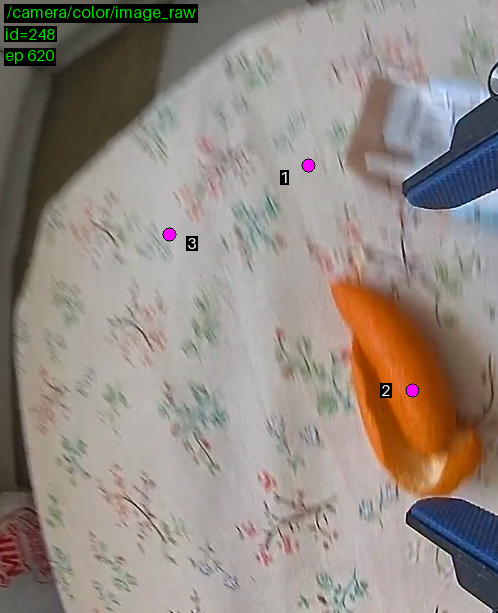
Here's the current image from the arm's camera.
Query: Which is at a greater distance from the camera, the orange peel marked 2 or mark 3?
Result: Mark 3.
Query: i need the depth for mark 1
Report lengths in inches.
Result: Approximately 9.1 inches.
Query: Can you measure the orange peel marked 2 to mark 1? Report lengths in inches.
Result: Approximately 5.2 inches.
